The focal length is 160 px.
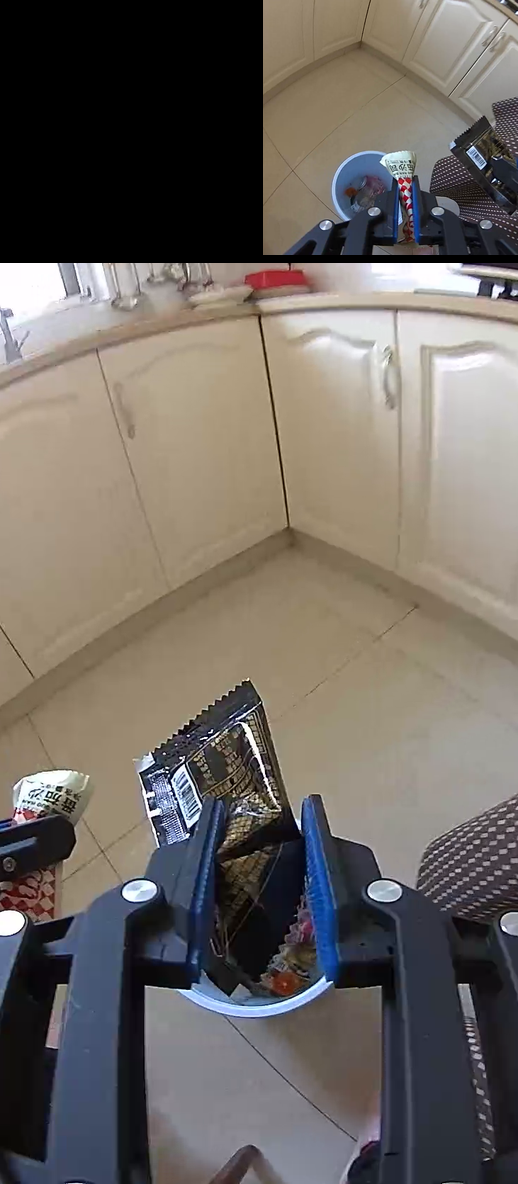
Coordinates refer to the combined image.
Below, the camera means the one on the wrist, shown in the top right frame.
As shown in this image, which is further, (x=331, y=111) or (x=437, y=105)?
(x=437, y=105)

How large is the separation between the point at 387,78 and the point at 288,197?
0.923m

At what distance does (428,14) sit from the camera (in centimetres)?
69.4

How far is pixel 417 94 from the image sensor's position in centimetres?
104.2

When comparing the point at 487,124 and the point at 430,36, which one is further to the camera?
the point at 430,36

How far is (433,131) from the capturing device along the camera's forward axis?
2.987ft

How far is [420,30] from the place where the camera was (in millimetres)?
796

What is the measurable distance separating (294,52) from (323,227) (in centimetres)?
94.3

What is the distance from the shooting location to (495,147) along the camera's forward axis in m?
0.122

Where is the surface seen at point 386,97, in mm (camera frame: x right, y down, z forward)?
(-24, -186, 960)

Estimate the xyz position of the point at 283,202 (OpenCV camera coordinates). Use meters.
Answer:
(-0.487, 0.315, 0.520)

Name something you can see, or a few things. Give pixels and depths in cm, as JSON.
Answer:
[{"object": "red-and-white checked snack wrapper", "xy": [402, 169], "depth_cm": 11.5}, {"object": "tiled floor", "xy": [313, 114], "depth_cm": 78.1}, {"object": "white trash bin", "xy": [344, 172], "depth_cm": 46.2}]

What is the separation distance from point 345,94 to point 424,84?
53.5 cm

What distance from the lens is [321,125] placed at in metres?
0.760

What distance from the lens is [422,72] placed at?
0.984 meters

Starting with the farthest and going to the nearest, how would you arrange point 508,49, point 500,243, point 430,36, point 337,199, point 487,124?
point 430,36 > point 508,49 > point 337,199 > point 487,124 > point 500,243

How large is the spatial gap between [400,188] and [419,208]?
28 millimetres

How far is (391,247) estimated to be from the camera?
1.747 feet
